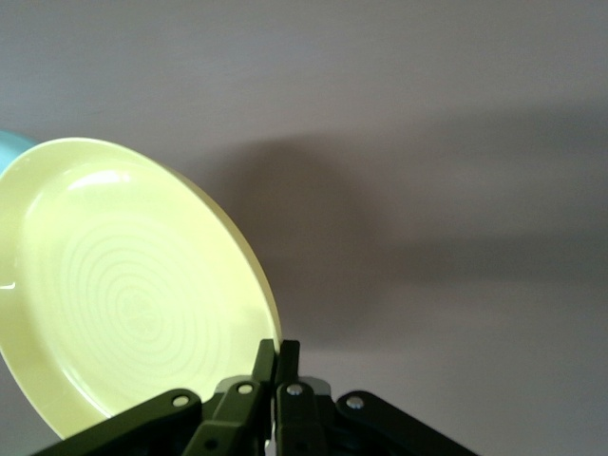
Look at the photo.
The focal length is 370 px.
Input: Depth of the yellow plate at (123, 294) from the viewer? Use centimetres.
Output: Approximately 20.0 cm.
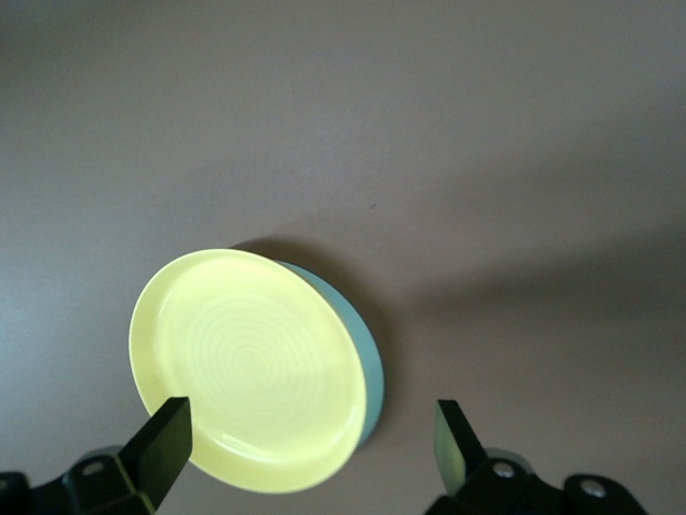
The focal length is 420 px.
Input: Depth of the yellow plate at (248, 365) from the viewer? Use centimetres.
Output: Approximately 29.5 cm.
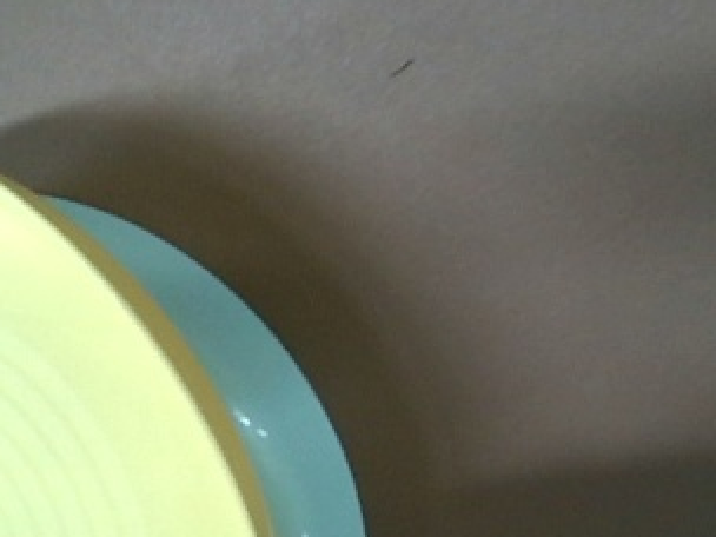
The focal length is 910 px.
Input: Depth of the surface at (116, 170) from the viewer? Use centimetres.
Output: Approximately 21.3 cm.
